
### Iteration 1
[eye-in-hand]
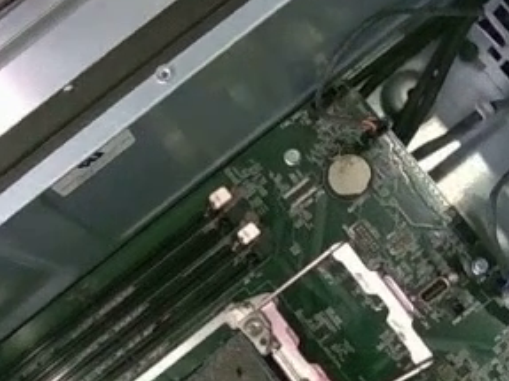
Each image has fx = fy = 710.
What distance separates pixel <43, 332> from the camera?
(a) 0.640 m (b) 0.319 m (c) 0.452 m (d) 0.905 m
(b)
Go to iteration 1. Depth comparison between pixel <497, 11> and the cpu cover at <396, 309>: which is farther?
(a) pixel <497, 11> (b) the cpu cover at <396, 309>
(a)
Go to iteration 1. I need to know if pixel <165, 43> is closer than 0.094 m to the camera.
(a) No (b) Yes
(a)

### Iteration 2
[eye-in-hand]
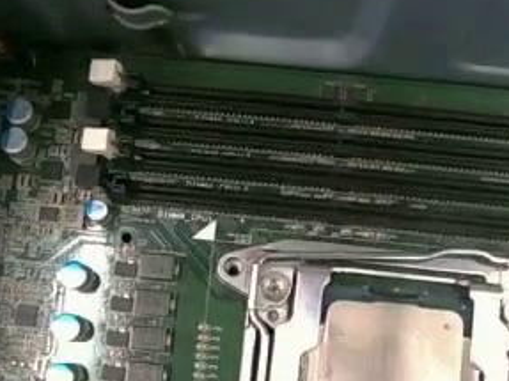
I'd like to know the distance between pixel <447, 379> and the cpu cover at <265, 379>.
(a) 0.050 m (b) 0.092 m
(a)
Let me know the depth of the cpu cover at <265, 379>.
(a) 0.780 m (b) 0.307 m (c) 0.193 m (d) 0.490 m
(c)
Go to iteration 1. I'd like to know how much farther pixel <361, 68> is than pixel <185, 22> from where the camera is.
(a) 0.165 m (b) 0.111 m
(a)
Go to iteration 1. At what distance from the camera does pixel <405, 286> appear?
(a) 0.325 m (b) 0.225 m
(a)
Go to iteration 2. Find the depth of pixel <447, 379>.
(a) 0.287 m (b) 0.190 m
(b)
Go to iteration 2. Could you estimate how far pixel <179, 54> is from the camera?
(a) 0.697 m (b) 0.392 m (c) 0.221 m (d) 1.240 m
(c)
